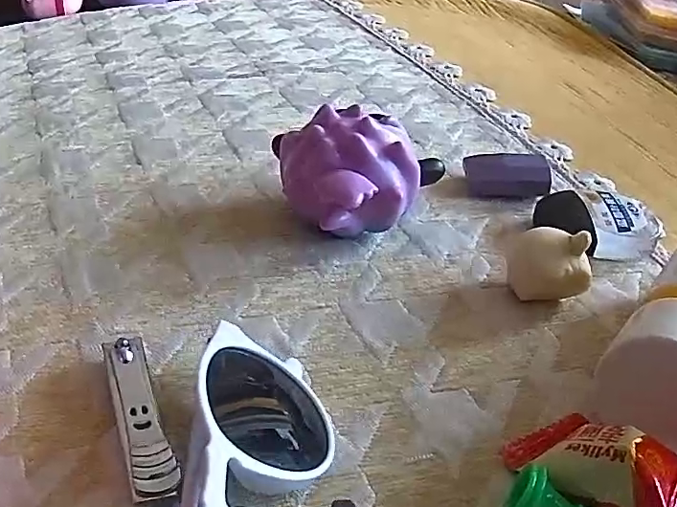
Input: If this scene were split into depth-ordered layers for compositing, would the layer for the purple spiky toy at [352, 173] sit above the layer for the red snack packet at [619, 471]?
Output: No
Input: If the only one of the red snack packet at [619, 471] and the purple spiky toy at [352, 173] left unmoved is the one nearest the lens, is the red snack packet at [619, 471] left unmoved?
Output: Yes
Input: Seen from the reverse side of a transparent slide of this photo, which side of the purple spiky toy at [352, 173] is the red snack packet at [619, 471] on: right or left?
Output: Left
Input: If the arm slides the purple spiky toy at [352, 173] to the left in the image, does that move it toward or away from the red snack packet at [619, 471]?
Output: Away from
